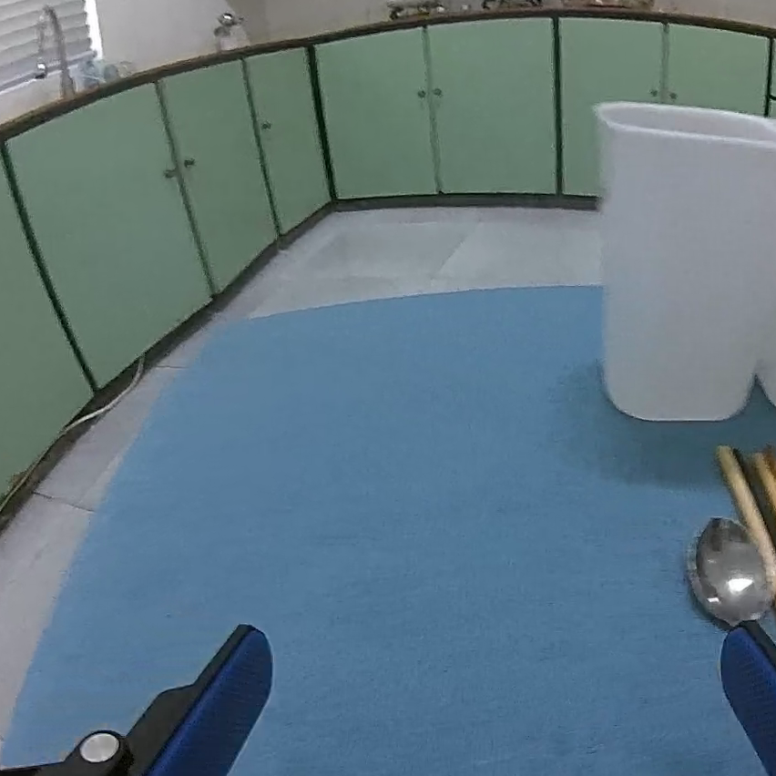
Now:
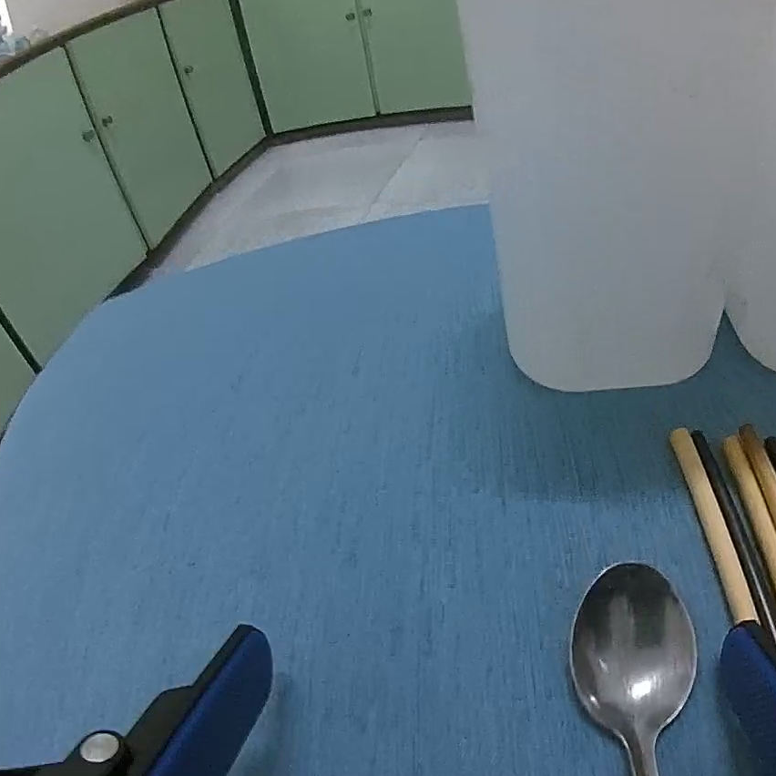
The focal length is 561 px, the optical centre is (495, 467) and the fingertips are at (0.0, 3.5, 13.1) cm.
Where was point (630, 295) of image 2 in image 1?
[697, 353]
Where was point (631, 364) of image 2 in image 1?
[693, 404]
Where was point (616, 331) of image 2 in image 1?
[685, 378]
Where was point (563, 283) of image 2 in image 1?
[654, 342]
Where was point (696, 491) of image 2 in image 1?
[735, 488]
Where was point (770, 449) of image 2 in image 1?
out of view
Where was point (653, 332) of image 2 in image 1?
[711, 383]
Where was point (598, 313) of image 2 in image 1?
[675, 365]
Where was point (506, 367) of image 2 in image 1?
[602, 401]
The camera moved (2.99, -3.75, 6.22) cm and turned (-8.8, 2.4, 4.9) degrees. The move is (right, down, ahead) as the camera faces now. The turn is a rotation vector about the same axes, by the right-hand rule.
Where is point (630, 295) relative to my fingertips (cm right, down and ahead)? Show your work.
In image 1: (697, 353)
Lens distortion: small
Without the rotation = (697, 353) rotated by (8.8, -2.4, -4.9) degrees = (665, 245)
Parallax in y = 245 - 295 = -50 px
Pixels from centre = 245 - 467 = -222 px
Depth = (focal length * move down - pixels from centre * move ahead) / parallax = (561 * (-3.75) - (-222) * 6.22) / (-50) = (-2103.75 - (-1380.84)) / (-50) = -722.91 / (-50) = 14.5 cm
Right of the camera ≈ 3.7 cm
Down from the camera ≈ -4.7 cm
From the fingertips = (right, down, depth) - fingertips = (3.7, -4.7, 14.5) - (0.0, 3.5, 13.1) = (3.7, -8.2, 1.4) cm
Between the fingers? no
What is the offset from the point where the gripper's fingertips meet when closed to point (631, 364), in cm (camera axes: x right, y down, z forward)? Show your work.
In image 1: (693, 404)
Lens distortion: small
Without the rotation = (693, 404) rotated by (8.8, -2.4, -4.9) degrees = (663, 300)
Parallax in y = 300 - 364 = -64 px
Pixels from centre = 300 - 467 = -167 px
Depth = (focal length * move down - pixels from centre * move ahead) / parallax = (561 * (-3.75) - (-167) * 6.22) / (-64) = (-2103.75 - (-1038.74)) / (-64) = -1065.01 / (-64) = 16.6 cm
Right of the camera ≈ 4.2 cm
Down from the camera ≈ -3.1 cm
From the fingertips = (right, down, depth) - fingertips = (4.2, -3.1, 16.6) - (0.0, 3.5, 13.1) = (4.2, -6.6, 3.5) cm
Between the fingers? no
